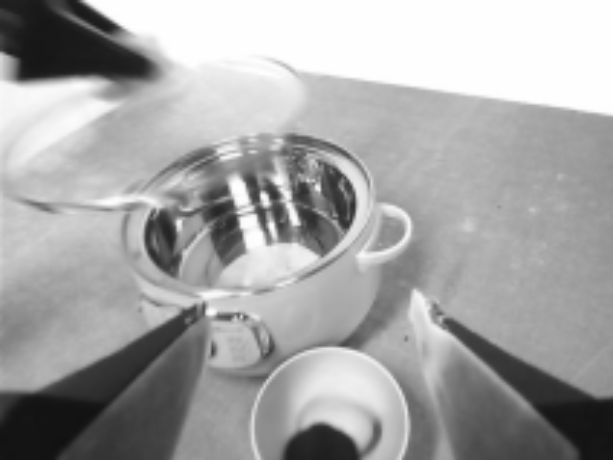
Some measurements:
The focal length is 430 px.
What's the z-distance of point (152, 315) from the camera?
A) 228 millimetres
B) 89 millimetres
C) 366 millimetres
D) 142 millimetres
C) 366 millimetres
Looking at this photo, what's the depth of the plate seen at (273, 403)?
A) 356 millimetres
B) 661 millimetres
A) 356 millimetres
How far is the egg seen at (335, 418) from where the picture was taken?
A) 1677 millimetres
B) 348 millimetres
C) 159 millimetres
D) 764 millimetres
B) 348 millimetres
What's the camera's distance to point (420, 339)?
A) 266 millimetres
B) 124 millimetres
B) 124 millimetres
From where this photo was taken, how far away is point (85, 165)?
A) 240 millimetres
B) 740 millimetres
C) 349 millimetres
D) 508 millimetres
B) 740 millimetres
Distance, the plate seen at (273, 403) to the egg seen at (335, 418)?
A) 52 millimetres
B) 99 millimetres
A) 52 millimetres
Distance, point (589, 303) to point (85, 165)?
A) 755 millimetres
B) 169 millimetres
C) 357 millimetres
A) 755 millimetres
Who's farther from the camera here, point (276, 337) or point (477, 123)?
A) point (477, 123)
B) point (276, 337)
A) point (477, 123)
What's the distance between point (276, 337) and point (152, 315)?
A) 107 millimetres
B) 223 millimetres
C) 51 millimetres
A) 107 millimetres
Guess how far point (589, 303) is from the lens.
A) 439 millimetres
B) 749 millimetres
A) 439 millimetres
